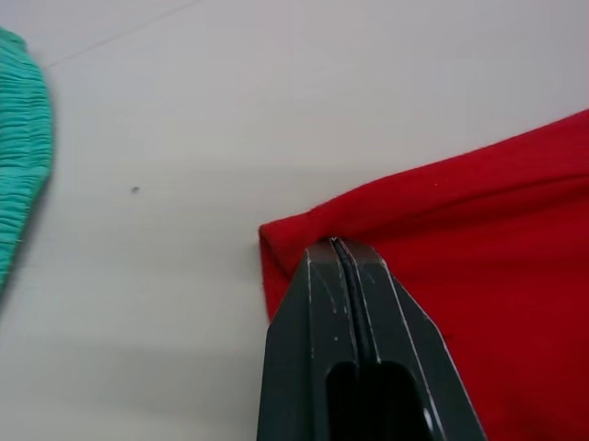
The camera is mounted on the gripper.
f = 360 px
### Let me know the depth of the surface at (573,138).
10.6cm

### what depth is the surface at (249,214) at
11.5cm

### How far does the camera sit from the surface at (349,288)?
6.8cm

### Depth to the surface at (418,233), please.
9.8cm

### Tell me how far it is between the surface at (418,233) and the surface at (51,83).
17.3cm

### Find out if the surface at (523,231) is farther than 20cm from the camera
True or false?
False

